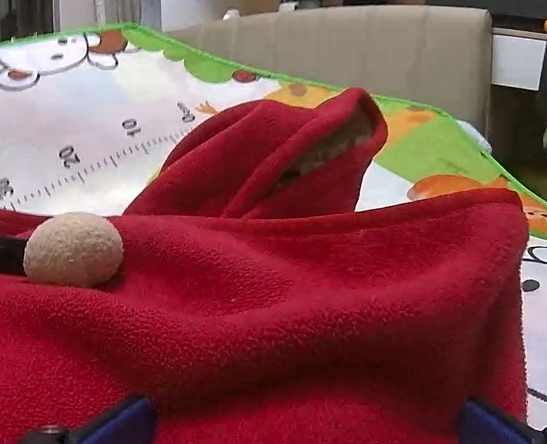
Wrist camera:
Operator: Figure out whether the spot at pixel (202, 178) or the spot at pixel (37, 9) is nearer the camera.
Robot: spot at pixel (202, 178)
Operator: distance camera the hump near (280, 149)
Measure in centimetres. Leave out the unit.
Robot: 29.8
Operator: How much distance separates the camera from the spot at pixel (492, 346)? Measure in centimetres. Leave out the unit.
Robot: 11.9
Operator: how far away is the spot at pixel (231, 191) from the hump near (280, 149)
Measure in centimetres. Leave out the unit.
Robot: 4.1
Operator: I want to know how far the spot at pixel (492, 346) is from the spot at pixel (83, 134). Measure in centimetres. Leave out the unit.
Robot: 61.1
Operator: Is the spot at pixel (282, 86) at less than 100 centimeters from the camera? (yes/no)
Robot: yes
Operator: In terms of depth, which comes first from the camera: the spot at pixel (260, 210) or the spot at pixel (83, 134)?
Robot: spot at pixel (260, 210)
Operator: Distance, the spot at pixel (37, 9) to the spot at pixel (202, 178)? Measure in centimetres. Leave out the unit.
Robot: 273.1
